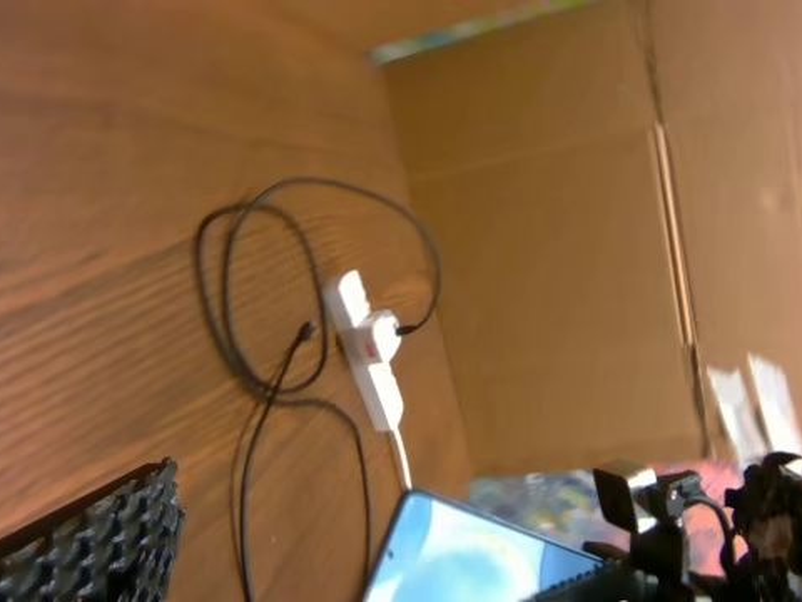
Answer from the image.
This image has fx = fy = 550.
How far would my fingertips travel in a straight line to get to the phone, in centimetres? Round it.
25
